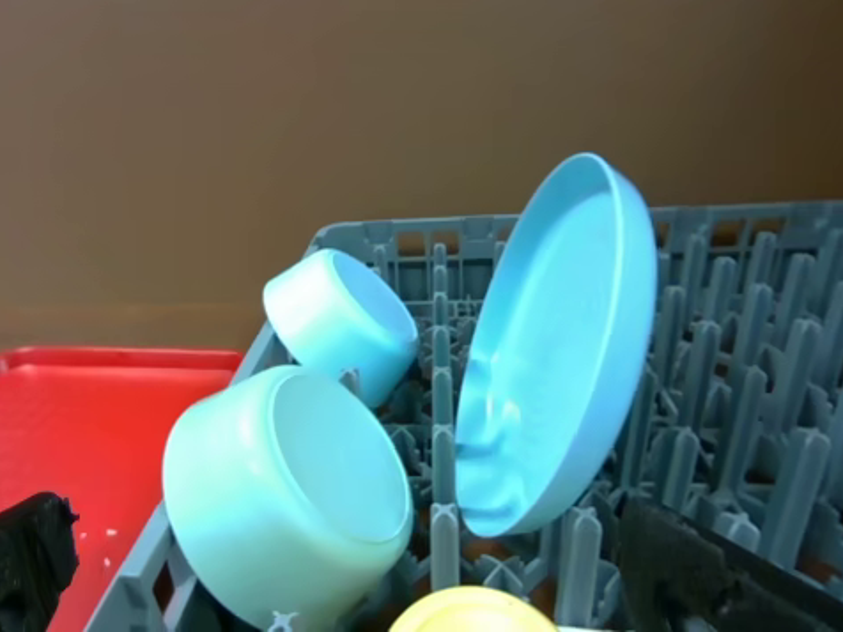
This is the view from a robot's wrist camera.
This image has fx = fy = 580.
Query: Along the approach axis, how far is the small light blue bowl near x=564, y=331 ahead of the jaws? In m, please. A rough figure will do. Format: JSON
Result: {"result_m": 0.19}
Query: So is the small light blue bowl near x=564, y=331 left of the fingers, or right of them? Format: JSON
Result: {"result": "right"}
